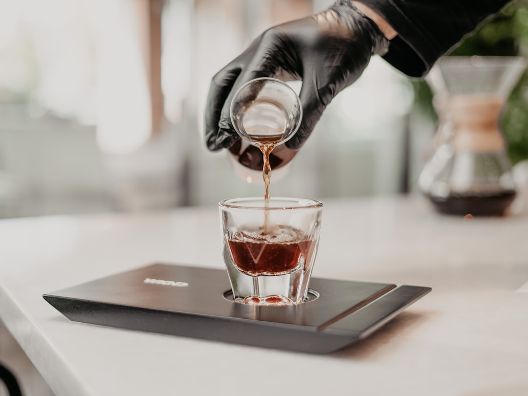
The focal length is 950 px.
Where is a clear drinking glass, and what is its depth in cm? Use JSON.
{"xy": [270, 248], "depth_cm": 68.8}
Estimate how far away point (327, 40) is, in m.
0.79
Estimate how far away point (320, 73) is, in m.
0.79
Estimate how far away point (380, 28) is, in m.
0.82
